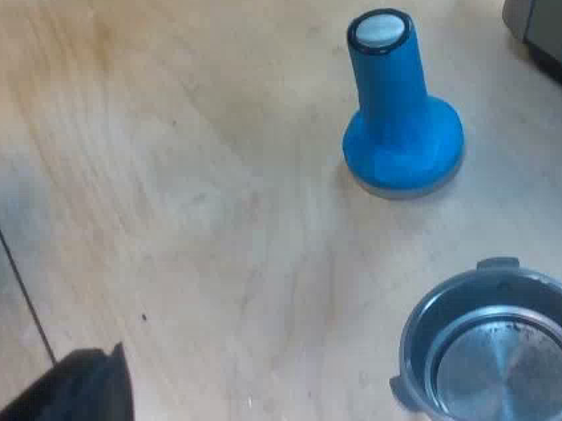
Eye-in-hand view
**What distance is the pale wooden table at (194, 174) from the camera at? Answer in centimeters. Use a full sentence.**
From where the picture was taken, the pale wooden table at (194, 174) is about 36.7 cm away.

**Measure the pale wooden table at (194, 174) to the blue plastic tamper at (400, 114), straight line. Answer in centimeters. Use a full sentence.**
Going straight from the pale wooden table at (194, 174) to the blue plastic tamper at (400, 114) covers 10.4 cm.

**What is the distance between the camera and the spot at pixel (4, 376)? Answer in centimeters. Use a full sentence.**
The distance from the camera to the spot at pixel (4, 376) is 32.7 cm.

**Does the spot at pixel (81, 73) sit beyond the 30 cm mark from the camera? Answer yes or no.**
yes

